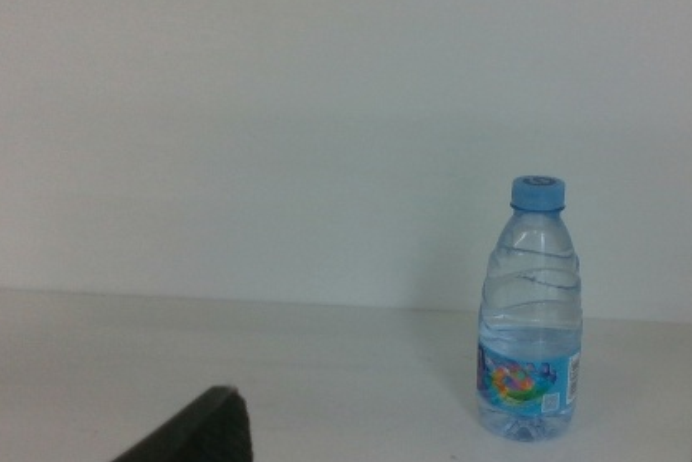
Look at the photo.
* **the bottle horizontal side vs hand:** right
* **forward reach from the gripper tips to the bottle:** 31.6cm
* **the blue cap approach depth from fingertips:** 32.1cm
